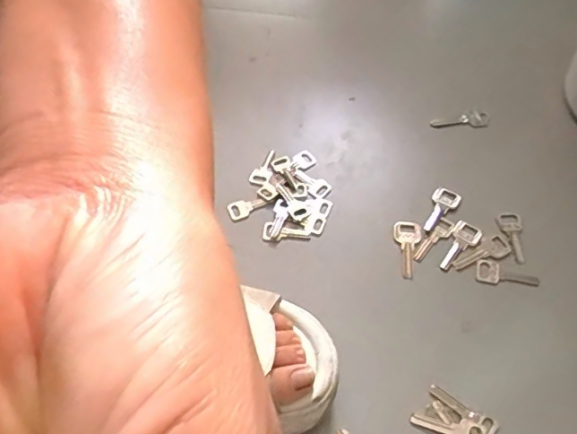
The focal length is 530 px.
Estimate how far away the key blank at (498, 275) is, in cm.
43.8
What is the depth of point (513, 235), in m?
0.454
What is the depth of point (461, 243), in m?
0.451
